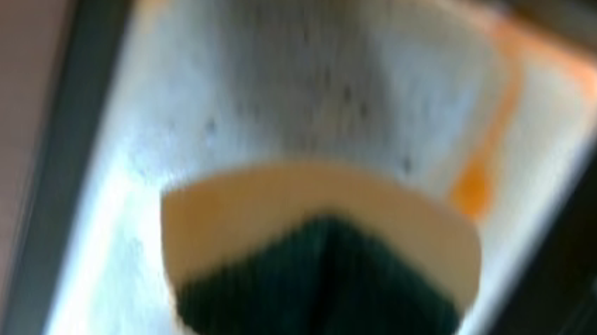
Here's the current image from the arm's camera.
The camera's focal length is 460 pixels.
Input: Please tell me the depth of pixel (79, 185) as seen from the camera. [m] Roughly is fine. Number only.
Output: 0.17
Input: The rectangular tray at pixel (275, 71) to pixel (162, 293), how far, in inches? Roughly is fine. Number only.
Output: 4
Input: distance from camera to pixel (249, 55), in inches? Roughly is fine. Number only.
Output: 6
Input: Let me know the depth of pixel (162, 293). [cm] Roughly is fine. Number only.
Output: 18
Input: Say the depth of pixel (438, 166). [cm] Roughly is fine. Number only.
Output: 18
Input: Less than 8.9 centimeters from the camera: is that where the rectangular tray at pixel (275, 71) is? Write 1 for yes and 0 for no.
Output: 0
